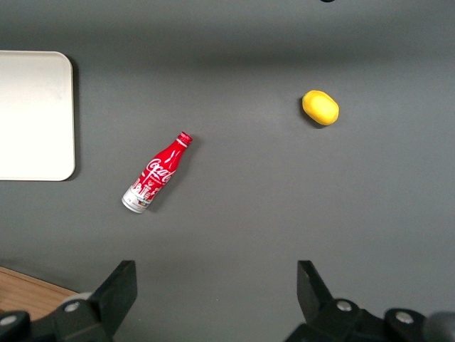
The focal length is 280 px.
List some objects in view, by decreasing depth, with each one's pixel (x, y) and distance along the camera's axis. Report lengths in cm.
white tray: [37, 125]; 58.4 cm
brown wooden board: [39, 298]; 56.2 cm
red coca-cola bottle: [160, 169]; 55.9 cm
yellow lemon: [322, 108]; 54.7 cm

